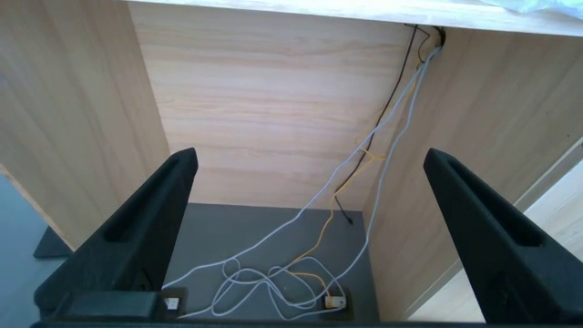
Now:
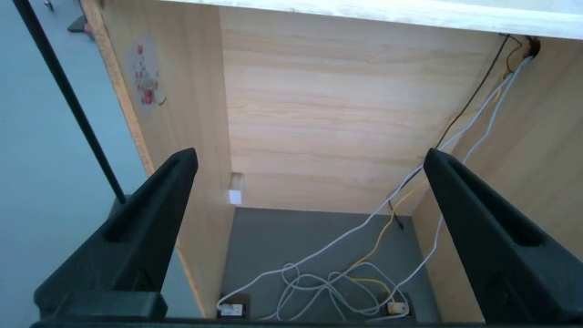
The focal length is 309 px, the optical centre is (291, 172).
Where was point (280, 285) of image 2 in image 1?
[218, 279]
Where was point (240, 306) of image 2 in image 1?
[176, 300]
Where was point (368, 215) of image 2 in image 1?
[318, 210]
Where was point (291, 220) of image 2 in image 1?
[239, 214]
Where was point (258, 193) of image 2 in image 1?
[204, 188]
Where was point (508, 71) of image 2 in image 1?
[420, 62]
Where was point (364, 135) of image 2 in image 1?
[297, 128]
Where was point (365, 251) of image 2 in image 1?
[310, 245]
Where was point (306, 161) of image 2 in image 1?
[245, 155]
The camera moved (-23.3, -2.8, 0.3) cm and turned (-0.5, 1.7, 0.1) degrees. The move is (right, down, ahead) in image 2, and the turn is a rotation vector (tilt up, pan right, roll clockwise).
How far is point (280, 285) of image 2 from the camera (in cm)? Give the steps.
In image 1: (218, 279)
Lens distortion: small
With the camera's turn undone = (218, 279) rotated by (0.5, -1.7, -0.1) degrees = (209, 277)
Shift in x = 209 − 280 = -71 px
Pixels from centre = 209 − 291 = -82 px
Depth = (focal length × move right − pixels from centre × move ahead) / shift = (309 × (-23.3) − (-82) × 0.3) / (-71) = (-7199.7 − (-24.6)) / (-71) = -7175.1 / (-71) = 101.1 cm
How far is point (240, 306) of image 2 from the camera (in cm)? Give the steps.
In image 1: (176, 300)
Lens distortion: small
With the camera's turn undone = (176, 300) rotated by (0.5, -1.7, -0.1) degrees = (166, 299)
Shift in x = 166 − 240 = -74 px
Pixels from centre = 166 − 291 = -125 px
Depth = (focal length × move right − pixels from centre × move ahead) / shift = (309 × (-23.3) − (-125) × 0.3) / (-74) = (-7199.7 − (-37.5)) / (-74) = -7162.2 / (-74) = 96.8 cm
